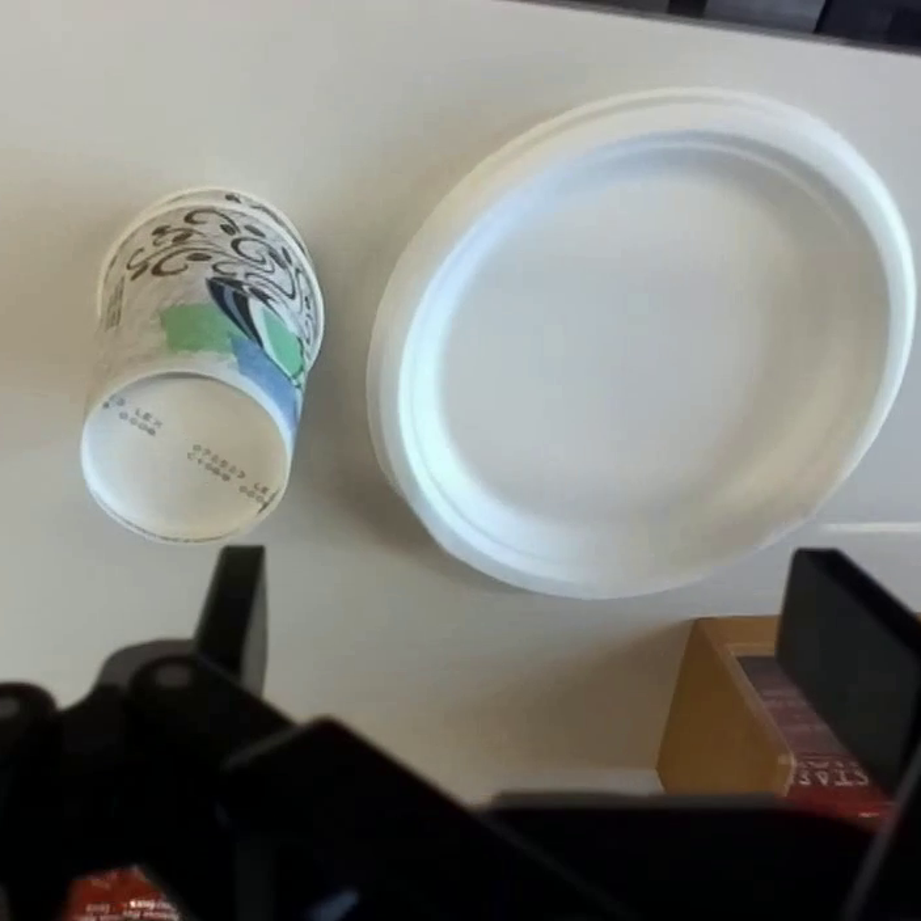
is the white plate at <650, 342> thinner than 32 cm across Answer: Yes
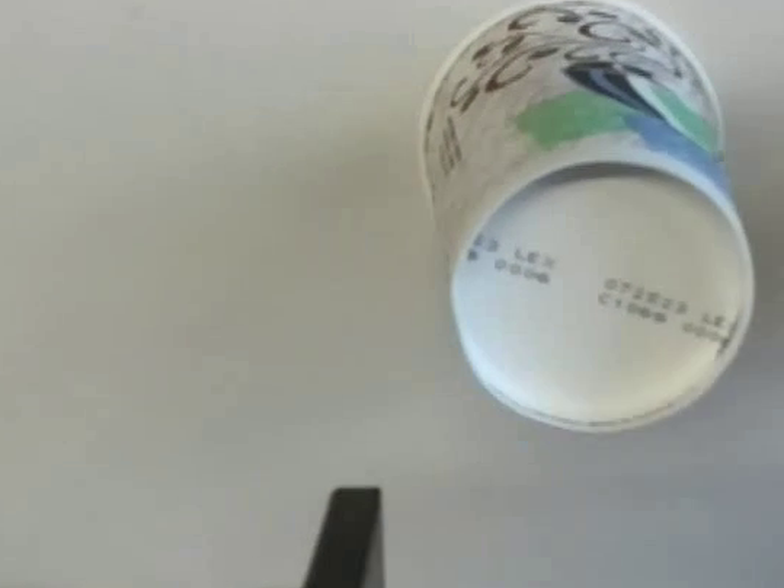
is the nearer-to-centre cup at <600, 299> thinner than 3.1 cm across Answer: No
